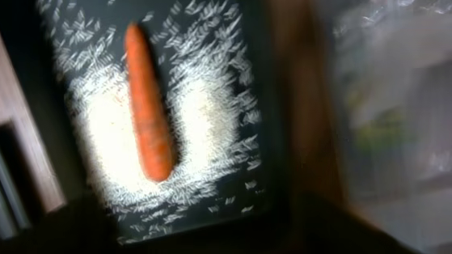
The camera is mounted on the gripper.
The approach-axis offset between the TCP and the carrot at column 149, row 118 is 0.128m.
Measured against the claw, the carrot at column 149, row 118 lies left.
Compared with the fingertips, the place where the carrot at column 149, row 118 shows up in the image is higher.
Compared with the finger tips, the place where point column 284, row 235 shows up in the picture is lower.
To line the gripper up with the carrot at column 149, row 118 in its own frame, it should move 0.038m left and 0.033m down.
